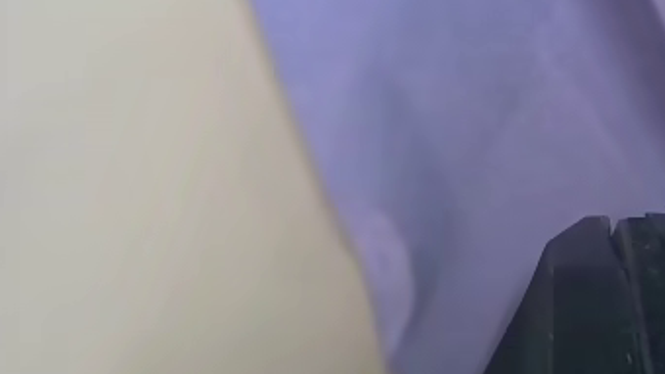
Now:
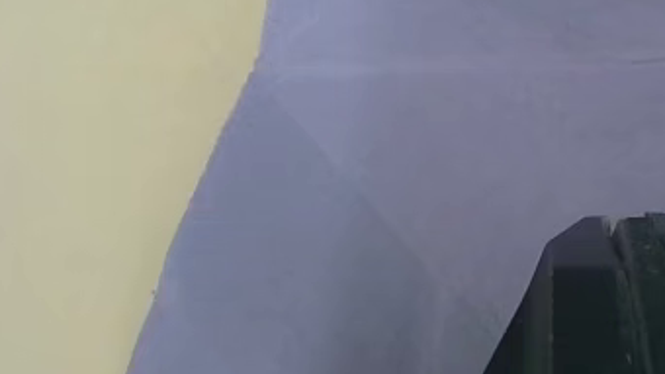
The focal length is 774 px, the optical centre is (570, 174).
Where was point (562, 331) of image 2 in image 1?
on the gripper
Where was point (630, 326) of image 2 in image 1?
on the gripper
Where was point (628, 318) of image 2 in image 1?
on the gripper
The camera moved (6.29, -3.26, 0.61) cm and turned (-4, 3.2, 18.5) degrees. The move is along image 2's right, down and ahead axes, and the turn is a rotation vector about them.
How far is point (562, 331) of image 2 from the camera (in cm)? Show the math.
In image 1: it moves with the camera, so can't triangulate
Depth by eye ≈ 6.5 cm
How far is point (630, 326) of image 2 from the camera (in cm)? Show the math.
In image 1: it moves with the camera, so can't triangulate
Depth by eye ≈ 6.6 cm
